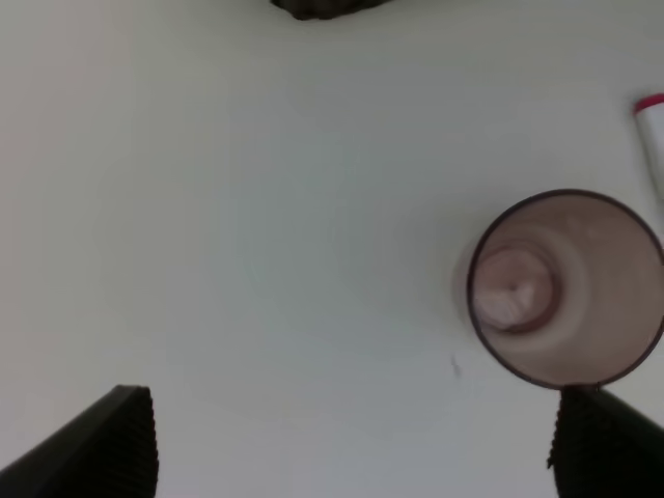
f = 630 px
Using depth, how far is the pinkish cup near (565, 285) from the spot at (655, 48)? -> Roughly 0.128 metres.
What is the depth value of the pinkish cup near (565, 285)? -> Roughly 0.312 metres.
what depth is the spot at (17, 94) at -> Roughly 0.340 metres.
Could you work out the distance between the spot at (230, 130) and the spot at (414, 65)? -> Roughly 0.101 metres.
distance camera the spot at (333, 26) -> Roughly 0.330 metres.
